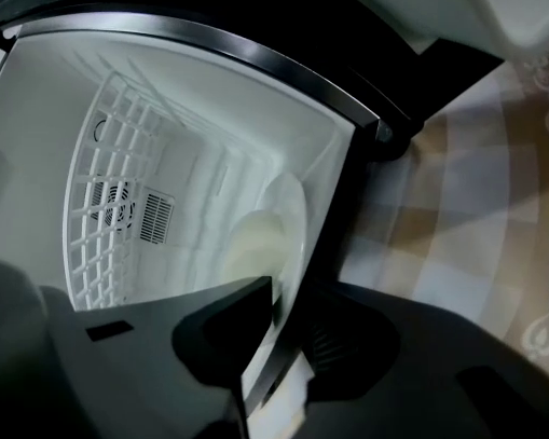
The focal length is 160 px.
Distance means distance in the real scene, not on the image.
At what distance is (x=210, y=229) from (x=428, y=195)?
302 mm

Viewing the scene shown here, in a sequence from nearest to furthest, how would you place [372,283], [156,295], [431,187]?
[431,187] < [372,283] < [156,295]

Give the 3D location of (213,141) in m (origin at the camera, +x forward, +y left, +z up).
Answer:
(0.251, 0.107, 0.130)

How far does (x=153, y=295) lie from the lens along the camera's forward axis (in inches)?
11.30

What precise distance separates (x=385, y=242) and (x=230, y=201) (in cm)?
24.8

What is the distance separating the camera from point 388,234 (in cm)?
9.6

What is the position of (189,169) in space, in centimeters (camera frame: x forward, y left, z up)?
(25.7, 14.8, 8.2)

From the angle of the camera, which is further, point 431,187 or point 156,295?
point 156,295

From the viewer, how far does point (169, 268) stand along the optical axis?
0.943ft

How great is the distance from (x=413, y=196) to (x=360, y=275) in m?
0.066

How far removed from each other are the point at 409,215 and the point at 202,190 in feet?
0.941

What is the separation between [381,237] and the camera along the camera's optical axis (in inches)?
3.99

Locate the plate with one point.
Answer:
(261, 231)

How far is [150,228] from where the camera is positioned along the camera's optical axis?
0.264 m

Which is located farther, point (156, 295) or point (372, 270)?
point (156, 295)

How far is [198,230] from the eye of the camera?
0.286 metres

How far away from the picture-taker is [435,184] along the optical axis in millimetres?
70

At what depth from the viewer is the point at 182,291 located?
30.1cm
